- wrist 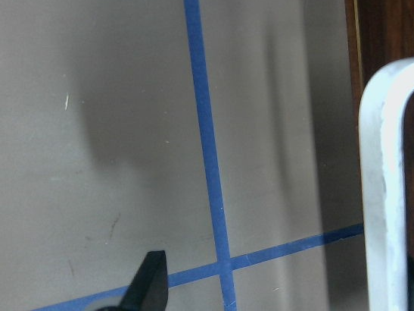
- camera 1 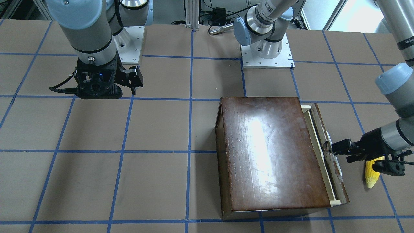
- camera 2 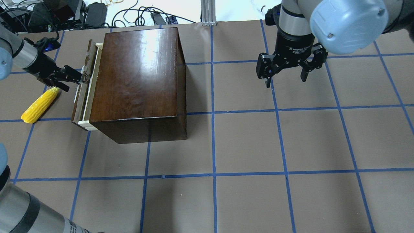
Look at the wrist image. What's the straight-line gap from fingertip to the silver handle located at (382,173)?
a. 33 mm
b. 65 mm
b
